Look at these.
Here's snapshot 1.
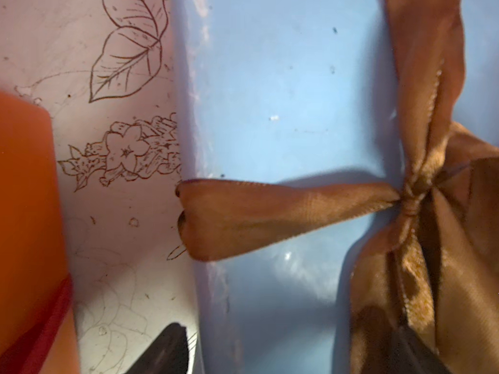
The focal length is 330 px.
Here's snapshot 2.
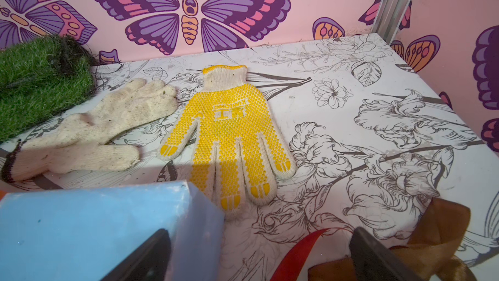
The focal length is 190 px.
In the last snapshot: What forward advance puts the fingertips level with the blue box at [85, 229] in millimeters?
8 millimetres.
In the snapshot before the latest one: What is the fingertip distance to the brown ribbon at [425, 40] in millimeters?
91 millimetres.
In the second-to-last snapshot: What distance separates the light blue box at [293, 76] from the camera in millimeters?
93 millimetres.
